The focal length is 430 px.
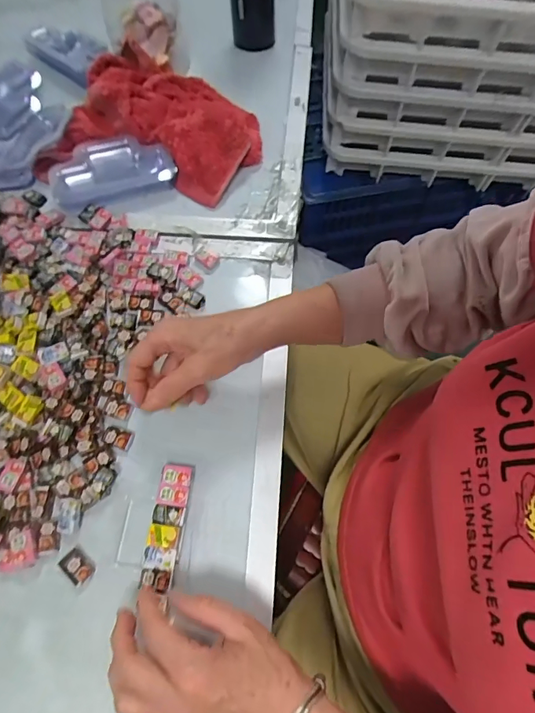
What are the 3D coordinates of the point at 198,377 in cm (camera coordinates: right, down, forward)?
(-5.5, 1.6, 34.3)

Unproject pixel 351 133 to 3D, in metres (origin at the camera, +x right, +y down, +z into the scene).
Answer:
(0.141, -0.376, 0.723)

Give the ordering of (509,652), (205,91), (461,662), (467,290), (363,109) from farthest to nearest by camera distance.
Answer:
1. (363,109)
2. (205,91)
3. (467,290)
4. (461,662)
5. (509,652)

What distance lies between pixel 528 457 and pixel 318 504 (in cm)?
35.2

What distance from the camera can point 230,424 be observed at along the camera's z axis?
1.344ft

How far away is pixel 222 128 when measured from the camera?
0.50 metres

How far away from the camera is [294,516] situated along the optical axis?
0.52 meters

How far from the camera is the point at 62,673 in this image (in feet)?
1.09

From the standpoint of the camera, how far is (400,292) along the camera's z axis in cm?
32.7

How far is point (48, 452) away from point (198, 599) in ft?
0.61

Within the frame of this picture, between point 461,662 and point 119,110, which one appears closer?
point 461,662

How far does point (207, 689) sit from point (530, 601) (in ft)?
0.64

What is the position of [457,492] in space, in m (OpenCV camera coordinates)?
(0.106, 0.076, 0.239)

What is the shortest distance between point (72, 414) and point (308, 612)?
0.991ft

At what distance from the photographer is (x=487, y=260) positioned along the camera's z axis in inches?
12.53

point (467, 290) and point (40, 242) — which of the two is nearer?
point (467, 290)

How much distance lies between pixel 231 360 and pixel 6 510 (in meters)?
0.23

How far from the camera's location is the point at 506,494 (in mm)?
209

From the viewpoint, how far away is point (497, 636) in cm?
19.5

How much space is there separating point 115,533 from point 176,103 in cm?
49.3

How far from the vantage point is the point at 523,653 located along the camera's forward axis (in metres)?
0.18

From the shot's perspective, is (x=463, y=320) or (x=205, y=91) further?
(x=205, y=91)

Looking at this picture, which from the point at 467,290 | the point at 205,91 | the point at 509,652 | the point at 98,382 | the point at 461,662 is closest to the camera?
the point at 509,652
